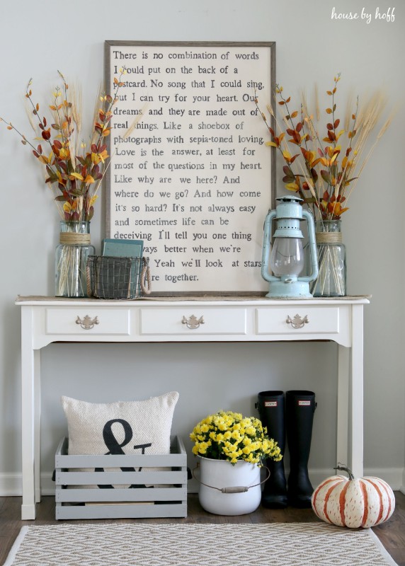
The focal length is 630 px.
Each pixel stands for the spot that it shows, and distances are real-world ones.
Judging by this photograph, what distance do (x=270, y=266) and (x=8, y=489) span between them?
60.7 inches

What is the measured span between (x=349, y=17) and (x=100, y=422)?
211 centimetres

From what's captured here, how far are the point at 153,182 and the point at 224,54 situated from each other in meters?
0.66

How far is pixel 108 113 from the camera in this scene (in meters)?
2.72

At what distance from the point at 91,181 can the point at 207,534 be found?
1499mm

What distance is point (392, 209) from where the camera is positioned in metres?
2.89

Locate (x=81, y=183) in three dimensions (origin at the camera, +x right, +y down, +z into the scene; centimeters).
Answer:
(-53, -44, 274)

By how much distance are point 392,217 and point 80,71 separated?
1569 mm

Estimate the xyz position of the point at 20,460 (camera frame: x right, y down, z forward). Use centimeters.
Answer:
(-82, 80, 283)

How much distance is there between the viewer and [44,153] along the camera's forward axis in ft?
9.21

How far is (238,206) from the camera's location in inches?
112

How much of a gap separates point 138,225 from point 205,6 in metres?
1.04

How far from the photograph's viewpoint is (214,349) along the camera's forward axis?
9.45ft

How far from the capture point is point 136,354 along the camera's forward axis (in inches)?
113

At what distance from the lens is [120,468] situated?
99.3 inches

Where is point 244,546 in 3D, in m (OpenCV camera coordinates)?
(0.15, 0.94, 2.24)

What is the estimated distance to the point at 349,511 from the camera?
2.34 meters

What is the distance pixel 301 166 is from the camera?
9.29 feet
